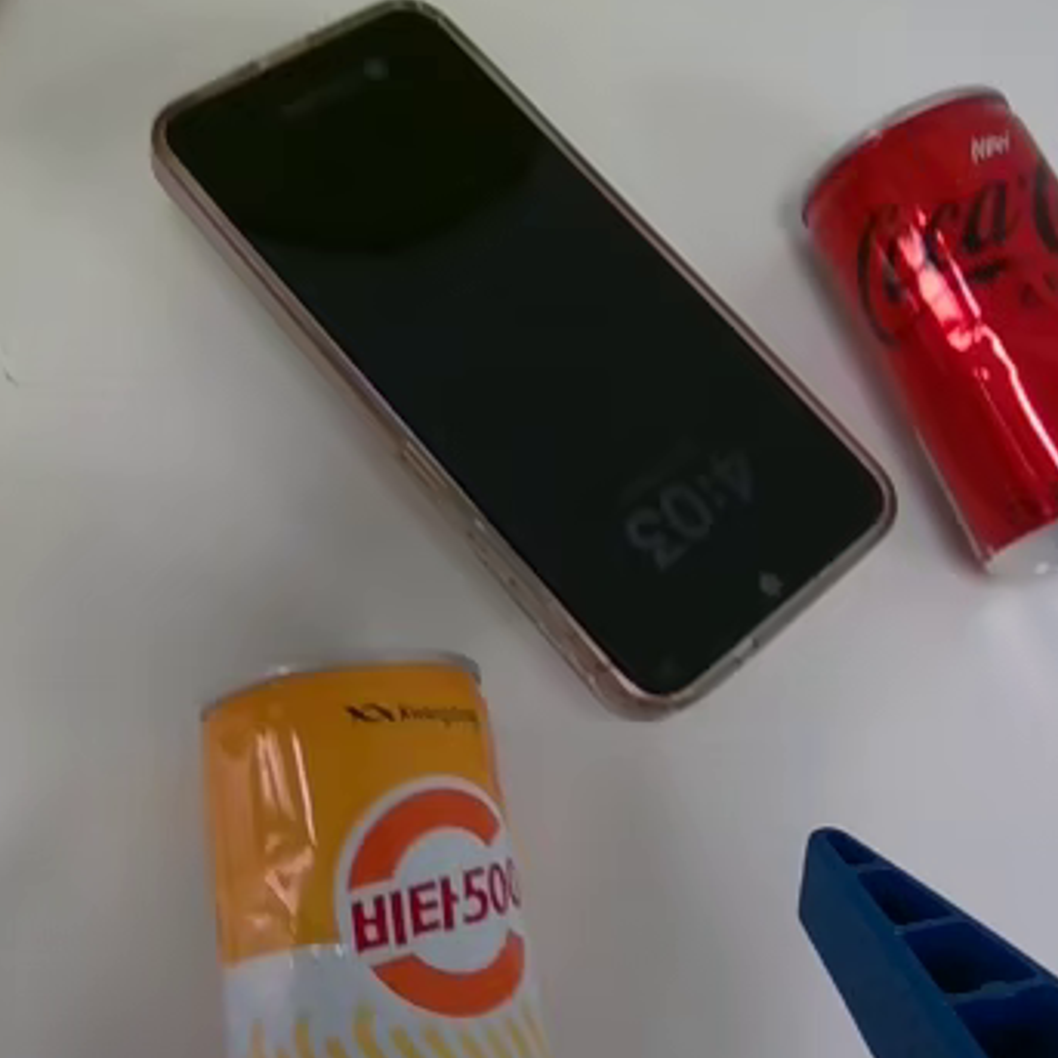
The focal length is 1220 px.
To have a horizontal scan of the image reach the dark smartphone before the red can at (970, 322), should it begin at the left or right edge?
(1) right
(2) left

2

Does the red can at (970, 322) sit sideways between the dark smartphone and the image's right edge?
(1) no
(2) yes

2

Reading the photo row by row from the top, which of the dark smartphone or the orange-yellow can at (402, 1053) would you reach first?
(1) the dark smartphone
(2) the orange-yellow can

1

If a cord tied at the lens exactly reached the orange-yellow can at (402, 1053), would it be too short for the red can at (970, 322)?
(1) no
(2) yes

2

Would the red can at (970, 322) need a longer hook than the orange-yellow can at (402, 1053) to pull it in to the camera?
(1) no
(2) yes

2

